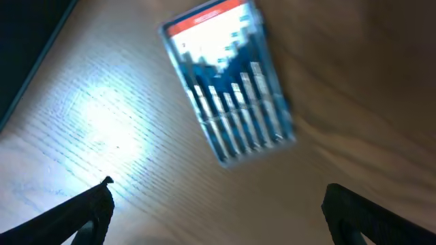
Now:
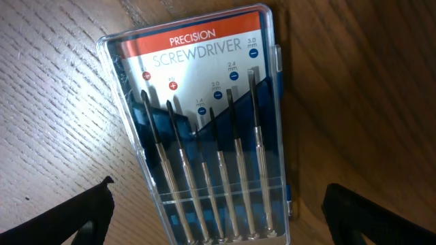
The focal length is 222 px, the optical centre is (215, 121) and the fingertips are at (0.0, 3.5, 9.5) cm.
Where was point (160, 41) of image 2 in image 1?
[189, 22]
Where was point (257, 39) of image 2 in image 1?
[243, 9]
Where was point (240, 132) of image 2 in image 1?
[246, 68]
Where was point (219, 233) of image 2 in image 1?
[244, 144]
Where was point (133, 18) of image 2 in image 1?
[171, 13]
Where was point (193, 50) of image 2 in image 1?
[208, 24]
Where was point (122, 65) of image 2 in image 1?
[170, 41]
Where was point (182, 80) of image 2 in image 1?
[205, 43]
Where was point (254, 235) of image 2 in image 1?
[269, 143]
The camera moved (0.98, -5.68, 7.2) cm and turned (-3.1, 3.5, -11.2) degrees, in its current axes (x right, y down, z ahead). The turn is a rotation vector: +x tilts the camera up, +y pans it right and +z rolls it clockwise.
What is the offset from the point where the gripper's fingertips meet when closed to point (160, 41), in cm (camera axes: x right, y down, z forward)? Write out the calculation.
Match in image 1: (189, 22)
Lens distortion: small
Without the rotation = (189, 22) rotated by (3.1, -3.5, 11.2) degrees = (196, 2)
Disparity in y = 2 - 41 = -39 px
Pixels from centre = 2 - 121 = -119 px
Depth = (focal length × move down - pixels from centre × move ahead) / disparity = (222 × (-5.68) - (-119) × 7.2) / (-39) = (-1260.96 - (-856.8)) / (-39) = -404.16 / (-39) = 10.4 cm
Right of the camera = (x - centre x) × depth / focal length = (160 - 215) × 10.4 / 222 = -2.6 cm
Down from the camera = (y - centre y) × depth / focal length = (41 - 121) × 10.4 / 222 = -3.7 cm
From the fingertips = (right, down, depth) - fingertips = (-2.6, -3.7, 10.4) - (0.0, 3.5, 9.5) = (-2.6, -7.2, 0.9) cm
Between the fingers? no
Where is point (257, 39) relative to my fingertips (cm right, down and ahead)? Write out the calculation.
Match in image 1: (243, 9)
Lens distortion: small
Without the rotation = (243, 9) rotated by (3.1, -3.5, 11.2) degrees = (253, 1)
Disparity in y = 1 - 39 = -38 px
Pixels from centre = 1 - 121 = -120 px
Depth = (focal length × move down - pixels from centre × move ahead) / disparity = (222 × (-5.68) - (-120) × 7.2) / (-38) = (-1260.96 - (-864)) / (-38) = -396.96 / (-38) = 10.4 cm
Right of the camera = (x - centre x) × depth / focal length = (257 - 215) × 10.4 / 222 = 2.0 cm
Down from the camera = (y - centre y) × depth / focal length = (39 - 121) × 10.4 / 222 = -3.8 cm
From the fingertips = (right, down, depth) - fingertips = (2.0, -3.8, 10.4) - (0.0, 3.5, 9.5) = (2.0, -7.3, 0.9) cm
Between the fingers? no
